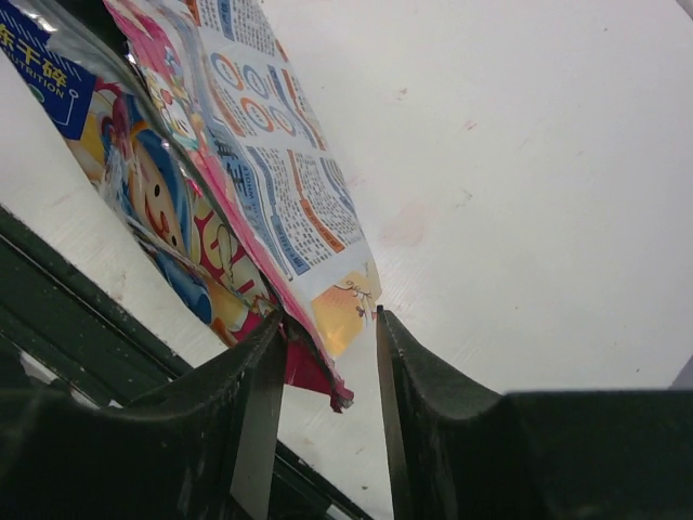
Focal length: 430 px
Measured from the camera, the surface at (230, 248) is 16 cm away.
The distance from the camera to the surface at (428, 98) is 46 cm.
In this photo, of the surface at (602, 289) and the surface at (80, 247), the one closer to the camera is the surface at (80, 247).
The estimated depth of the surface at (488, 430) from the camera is 4 cm.
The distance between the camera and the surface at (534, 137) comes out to 49 cm.
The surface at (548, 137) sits 49 cm from the camera.
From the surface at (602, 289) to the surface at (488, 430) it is 54 cm.
